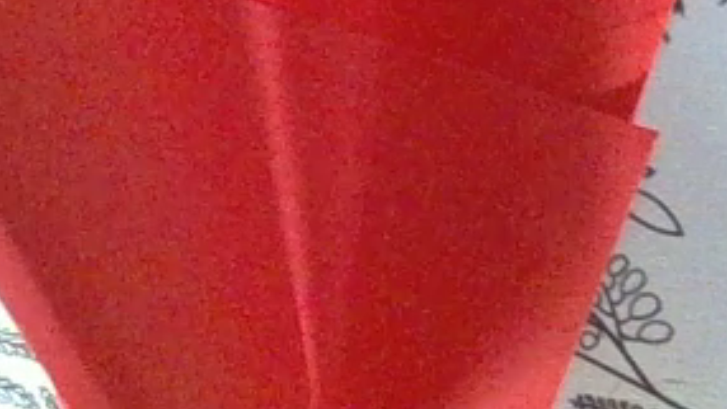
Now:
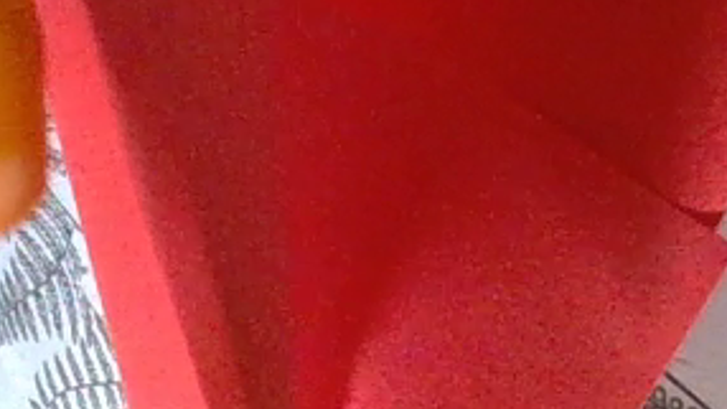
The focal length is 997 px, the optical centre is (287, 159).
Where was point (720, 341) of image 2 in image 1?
[713, 355]
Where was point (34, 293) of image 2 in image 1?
out of view
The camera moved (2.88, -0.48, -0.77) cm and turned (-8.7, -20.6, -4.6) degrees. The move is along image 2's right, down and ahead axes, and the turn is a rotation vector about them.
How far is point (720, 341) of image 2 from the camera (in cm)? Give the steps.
Match in image 1: (713, 355)
Lens distortion: small
Without the rotation = (713, 355) rotated by (8.7, 20.6, 4.6) degrees = (1204, 288)
Disparity in x = 1204 − 720 = 484 px
Pixels from centre = 1204 − 287 = 917 px
Depth = (focal length × move right − pixels from centre × move ahead) ÷ disparity = (997 × 2.88 − 917 × (-0.77)) ÷ 484 = (2871.36 − (-706.09)) ÷ 484 = 3577.45 ÷ 484 = 7.4 cm
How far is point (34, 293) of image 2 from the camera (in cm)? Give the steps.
Match in image 1: out of view, so can't triangulate
Depth by eye ≈ 16.7 cm
